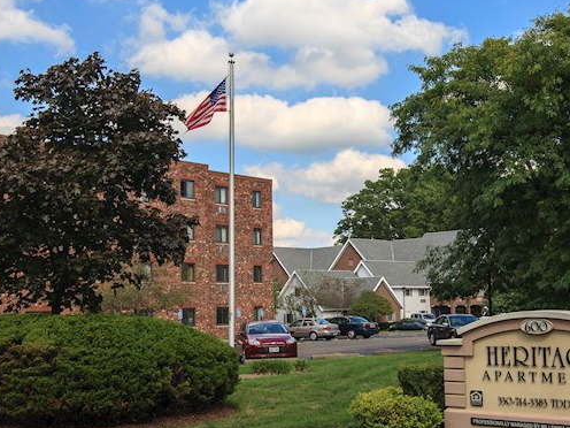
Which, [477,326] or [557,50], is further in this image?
[557,50]

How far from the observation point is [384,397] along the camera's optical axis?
10.2m

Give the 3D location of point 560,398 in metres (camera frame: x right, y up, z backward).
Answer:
(3.17, -2.13, -9.32)

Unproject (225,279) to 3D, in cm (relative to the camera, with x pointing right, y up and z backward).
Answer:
(-382, -420, -5252)

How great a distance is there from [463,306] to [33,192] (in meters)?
64.8

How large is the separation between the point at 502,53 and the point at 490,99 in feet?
5.64

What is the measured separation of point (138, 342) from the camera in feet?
38.5

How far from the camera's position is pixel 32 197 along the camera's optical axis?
13.1 m

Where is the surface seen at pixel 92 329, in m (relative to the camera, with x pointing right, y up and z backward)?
(-2.79, -1.67, -11.76)

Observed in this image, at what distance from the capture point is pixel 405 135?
30400 mm

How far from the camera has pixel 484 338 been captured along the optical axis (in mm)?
9997

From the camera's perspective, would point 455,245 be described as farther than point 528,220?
Yes

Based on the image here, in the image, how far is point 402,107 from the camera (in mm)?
30140

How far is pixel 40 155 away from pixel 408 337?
4143 cm

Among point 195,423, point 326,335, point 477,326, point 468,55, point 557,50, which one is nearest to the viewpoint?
point 477,326

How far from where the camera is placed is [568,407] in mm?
9250

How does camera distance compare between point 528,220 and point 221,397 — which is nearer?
point 221,397

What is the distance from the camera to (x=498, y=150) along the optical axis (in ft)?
80.7

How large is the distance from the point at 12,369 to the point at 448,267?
2242 cm

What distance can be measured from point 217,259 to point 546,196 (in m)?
30.3

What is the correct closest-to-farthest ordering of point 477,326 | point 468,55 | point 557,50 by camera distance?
point 477,326
point 557,50
point 468,55

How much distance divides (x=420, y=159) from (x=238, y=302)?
90.1ft

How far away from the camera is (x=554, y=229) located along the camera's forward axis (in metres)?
25.6
